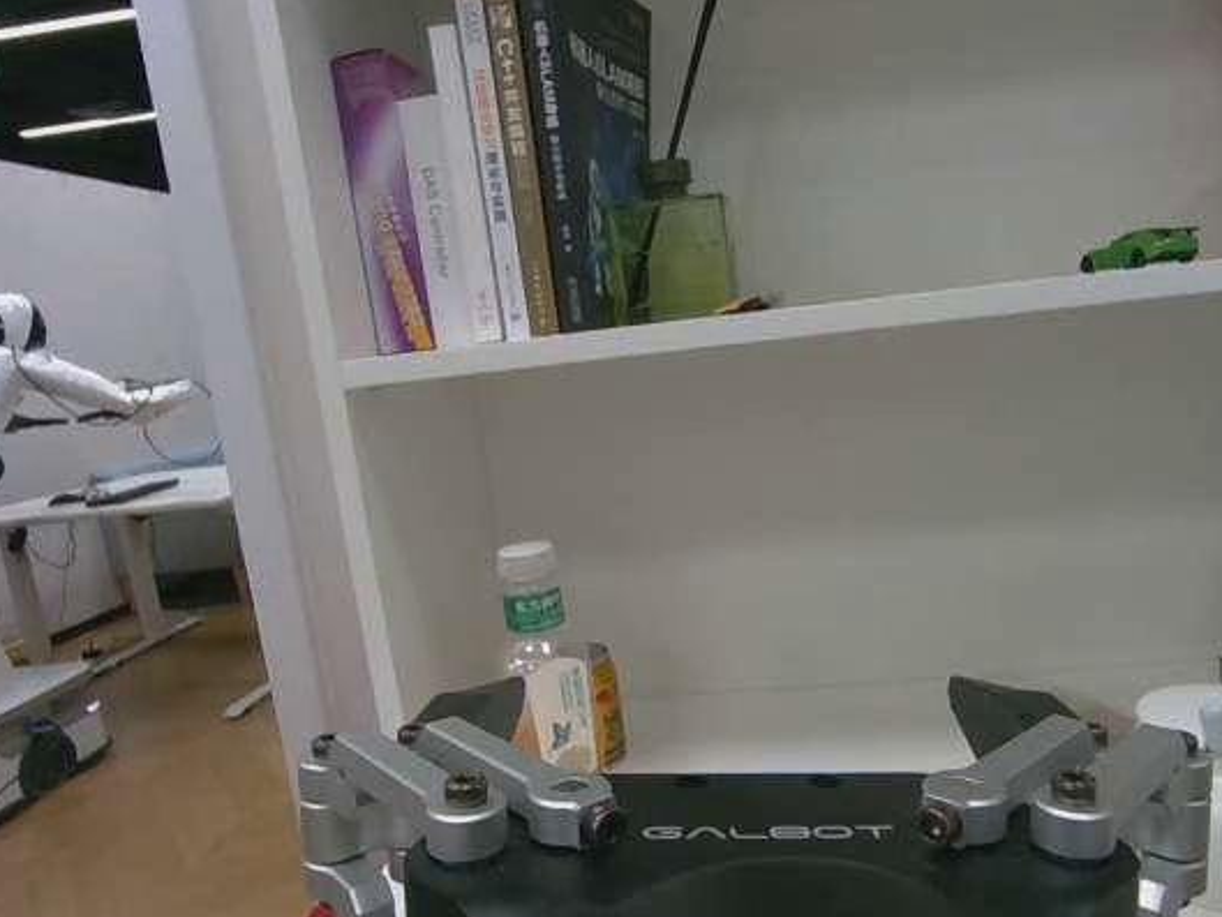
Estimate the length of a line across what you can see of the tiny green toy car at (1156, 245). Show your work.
Physical span ~ 7.2 cm
Opposite edges: (1085, 254), (1199, 240)
Span in pixels = sqrt((1199 - 1085)**2 + (254 - 240)**2) = 115 px
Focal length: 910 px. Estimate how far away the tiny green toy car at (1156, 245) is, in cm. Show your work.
Depth = focal length * physical span / span in pixels = 910 * 7.2 / 115 = 57.0 cm
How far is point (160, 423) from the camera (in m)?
3.837
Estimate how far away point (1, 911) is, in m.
2.022
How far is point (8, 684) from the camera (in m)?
2.521
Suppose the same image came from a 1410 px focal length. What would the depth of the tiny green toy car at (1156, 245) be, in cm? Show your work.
Depth = focal length * physical span / span in pixels = 1410 * 7.2 / 115 = 88.3 cm
